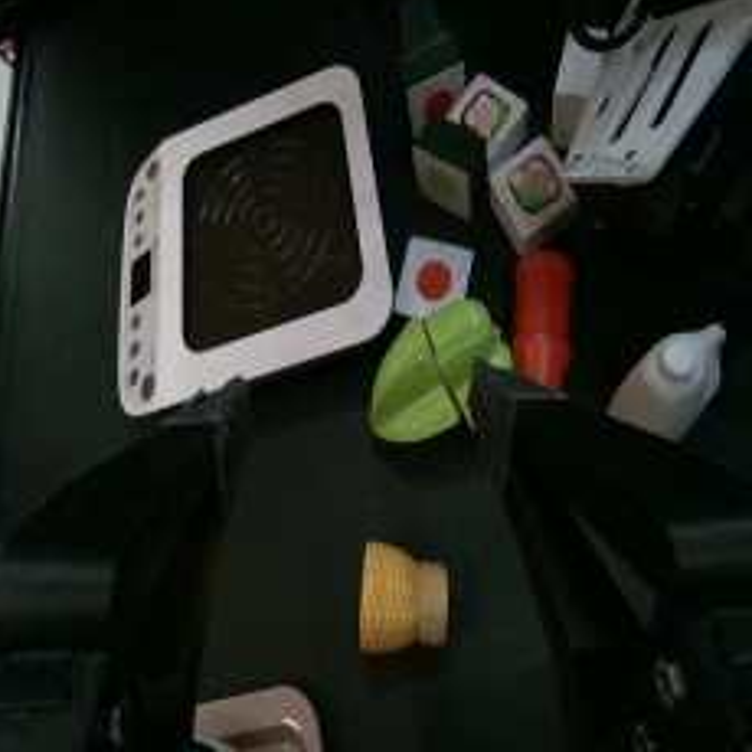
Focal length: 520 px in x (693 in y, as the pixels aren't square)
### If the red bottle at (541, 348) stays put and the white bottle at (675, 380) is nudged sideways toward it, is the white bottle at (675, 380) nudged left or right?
left

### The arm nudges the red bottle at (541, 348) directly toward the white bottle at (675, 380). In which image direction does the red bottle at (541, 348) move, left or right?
right

